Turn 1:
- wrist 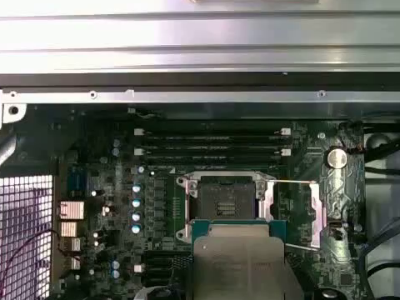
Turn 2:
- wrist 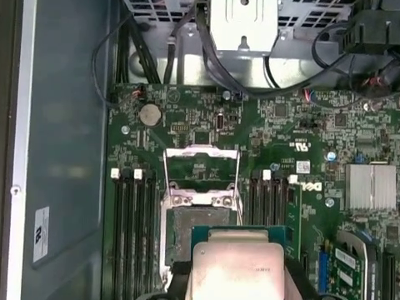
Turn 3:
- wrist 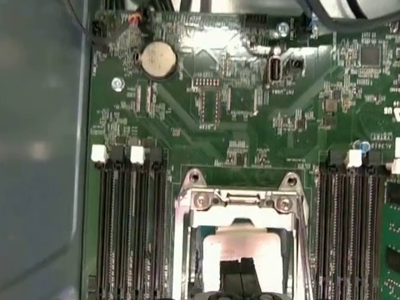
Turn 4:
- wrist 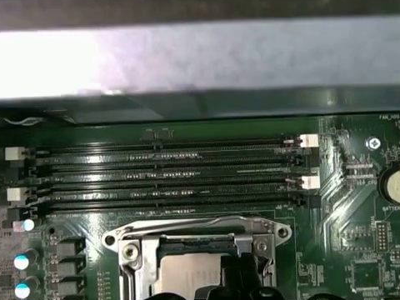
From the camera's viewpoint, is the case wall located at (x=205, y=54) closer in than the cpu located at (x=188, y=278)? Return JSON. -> {"answer": true}
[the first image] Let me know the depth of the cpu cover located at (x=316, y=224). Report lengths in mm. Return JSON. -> {"answer_mm": 286}
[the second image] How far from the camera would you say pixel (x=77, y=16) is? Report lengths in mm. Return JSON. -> {"answer_mm": 243}
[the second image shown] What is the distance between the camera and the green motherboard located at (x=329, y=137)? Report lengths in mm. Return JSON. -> {"answer_mm": 309}
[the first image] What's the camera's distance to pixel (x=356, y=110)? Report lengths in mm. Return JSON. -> {"answer_mm": 289}
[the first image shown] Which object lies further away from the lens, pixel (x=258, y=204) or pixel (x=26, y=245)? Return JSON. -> {"answer": "pixel (x=258, y=204)"}
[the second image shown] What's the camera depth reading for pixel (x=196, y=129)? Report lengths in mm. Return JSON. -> {"answer_mm": 313}
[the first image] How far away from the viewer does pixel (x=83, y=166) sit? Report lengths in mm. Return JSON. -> {"answer_mm": 354}
